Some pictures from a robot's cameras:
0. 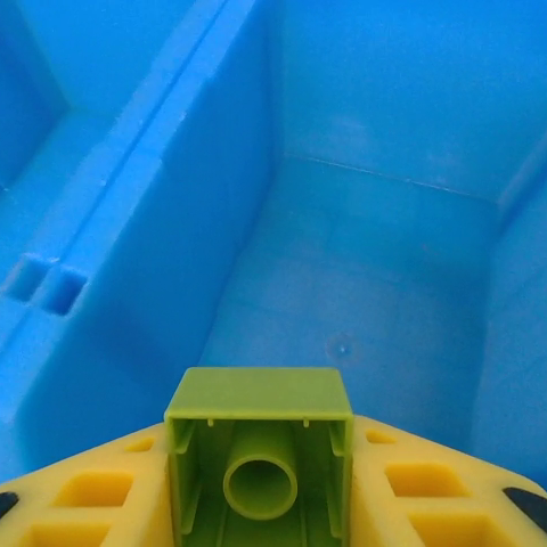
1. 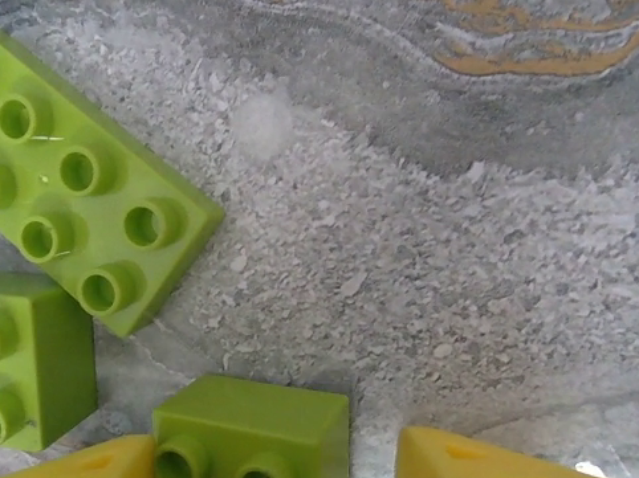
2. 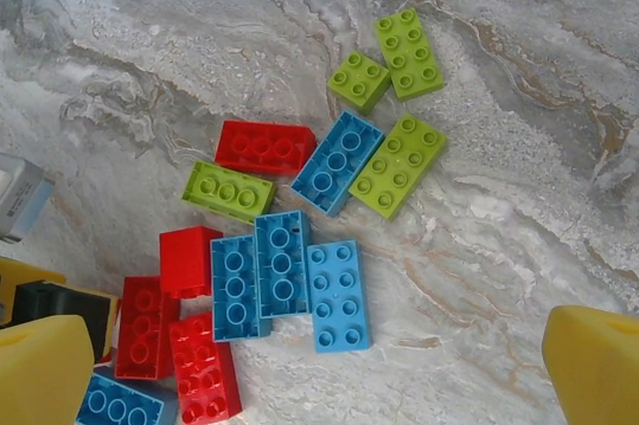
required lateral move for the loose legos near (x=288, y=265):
left
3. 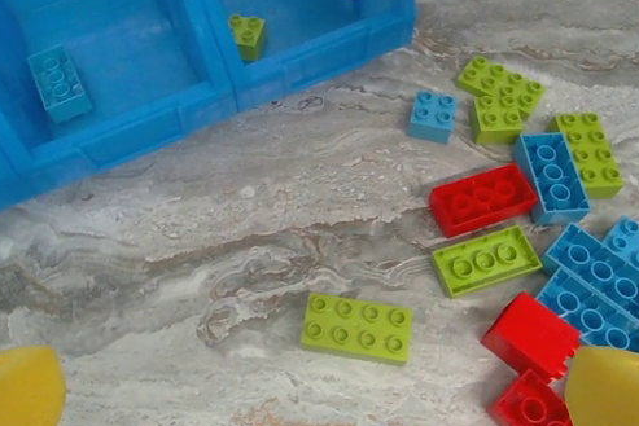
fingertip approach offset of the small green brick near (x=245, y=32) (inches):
14
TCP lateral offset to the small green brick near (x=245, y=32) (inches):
left 2
